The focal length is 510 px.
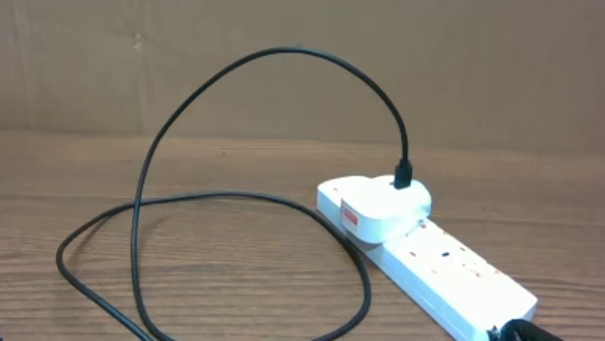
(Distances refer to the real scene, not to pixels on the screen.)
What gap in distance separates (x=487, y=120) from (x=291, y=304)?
1.256 feet

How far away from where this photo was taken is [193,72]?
59.6 cm

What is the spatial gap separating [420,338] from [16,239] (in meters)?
0.337

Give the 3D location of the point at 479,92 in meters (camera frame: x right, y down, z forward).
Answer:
(0.207, -0.092, 0.616)

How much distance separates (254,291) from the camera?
377 mm

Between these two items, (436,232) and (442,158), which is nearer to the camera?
(436,232)

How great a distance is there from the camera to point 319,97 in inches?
24.16

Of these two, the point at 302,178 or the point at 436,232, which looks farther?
the point at 302,178

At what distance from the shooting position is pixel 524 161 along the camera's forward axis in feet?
2.011

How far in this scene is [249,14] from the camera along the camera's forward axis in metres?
0.569

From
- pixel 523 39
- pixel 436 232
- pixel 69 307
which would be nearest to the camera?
pixel 69 307

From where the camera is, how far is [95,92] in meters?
0.603

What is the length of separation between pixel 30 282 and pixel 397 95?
0.441 meters

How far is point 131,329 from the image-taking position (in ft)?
1.016

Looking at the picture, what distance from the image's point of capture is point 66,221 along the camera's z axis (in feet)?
1.451

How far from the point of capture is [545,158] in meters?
0.625

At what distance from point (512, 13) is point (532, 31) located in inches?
1.29

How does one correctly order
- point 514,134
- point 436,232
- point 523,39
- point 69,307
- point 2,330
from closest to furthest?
point 2,330 < point 69,307 < point 436,232 < point 523,39 < point 514,134

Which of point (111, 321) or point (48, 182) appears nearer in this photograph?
point (111, 321)

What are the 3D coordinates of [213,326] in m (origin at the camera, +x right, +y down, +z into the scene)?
(-0.061, 0.106, 0.343)

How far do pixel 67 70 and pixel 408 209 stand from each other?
17.40 inches

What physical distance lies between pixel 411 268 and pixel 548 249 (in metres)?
0.150

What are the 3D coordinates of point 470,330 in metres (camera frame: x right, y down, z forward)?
(0.107, 0.103, 0.337)
